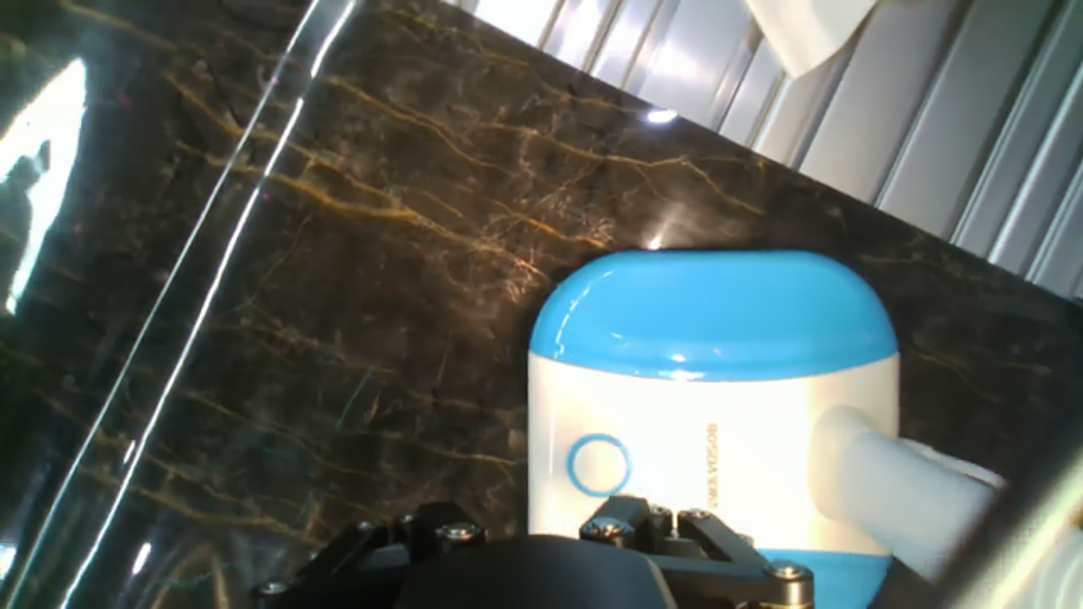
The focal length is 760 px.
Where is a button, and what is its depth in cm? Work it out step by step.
Location: (599, 464)
Opposite edges: (567, 465), (630, 465)
Size in the image = 630 - 567 = 63 px
True size: about 2.6 cm
Distance from the camera = focal length * true size / size in the image = 760 * 2.6 / 63 = 31.4 cm
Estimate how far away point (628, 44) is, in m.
0.336
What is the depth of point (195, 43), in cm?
32.5
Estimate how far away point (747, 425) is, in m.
0.314
